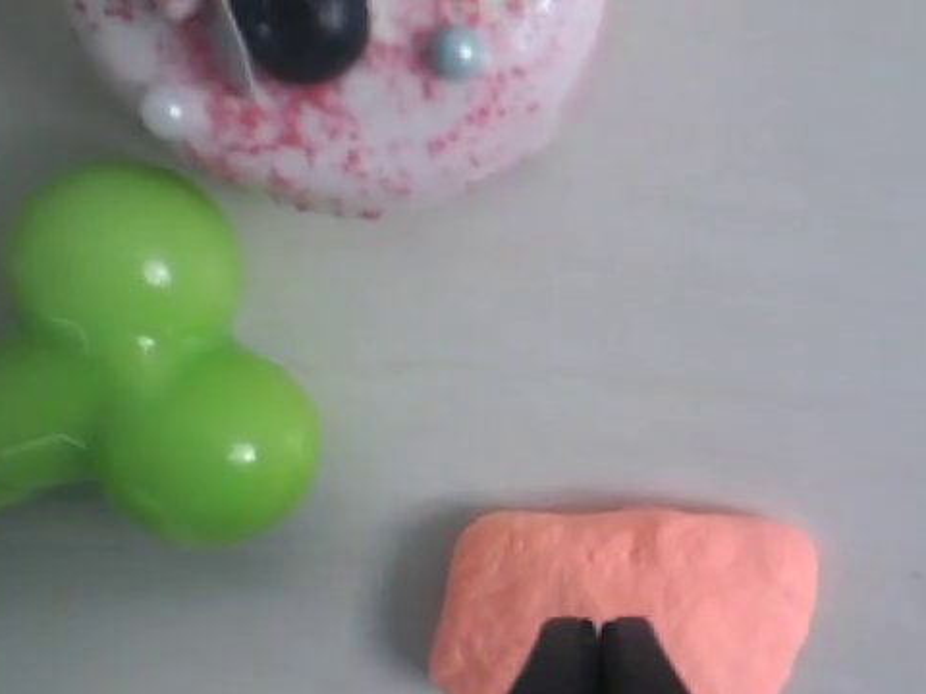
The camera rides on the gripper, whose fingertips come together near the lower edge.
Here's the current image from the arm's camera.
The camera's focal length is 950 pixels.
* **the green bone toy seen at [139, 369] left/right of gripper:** left
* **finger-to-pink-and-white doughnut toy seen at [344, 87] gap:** 0.079 metres
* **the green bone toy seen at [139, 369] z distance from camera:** 0.133 metres
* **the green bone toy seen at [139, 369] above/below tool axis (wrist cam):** up 0.034 metres
